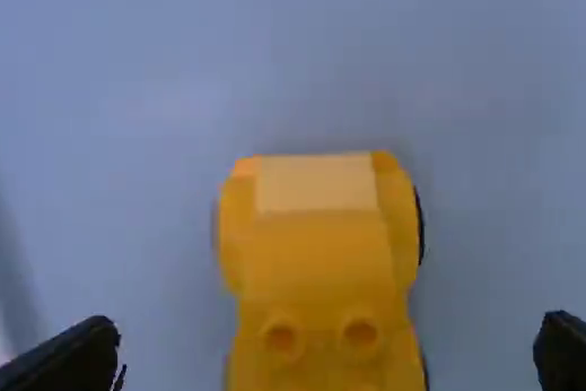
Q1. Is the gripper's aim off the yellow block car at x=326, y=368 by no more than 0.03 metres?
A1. yep

